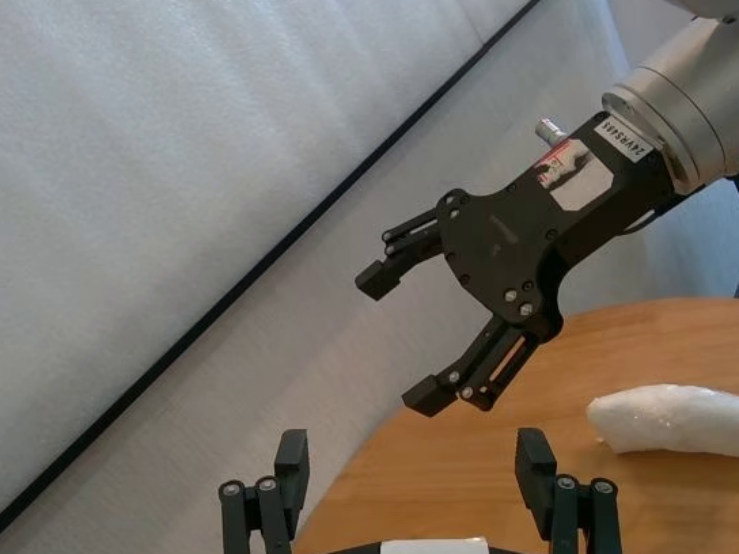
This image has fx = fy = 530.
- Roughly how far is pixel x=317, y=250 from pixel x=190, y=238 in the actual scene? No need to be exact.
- 6 inches
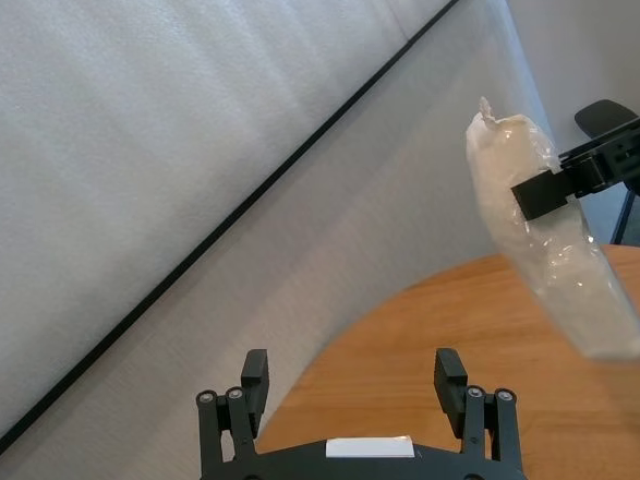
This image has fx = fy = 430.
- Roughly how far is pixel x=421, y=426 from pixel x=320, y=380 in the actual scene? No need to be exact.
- 7 inches
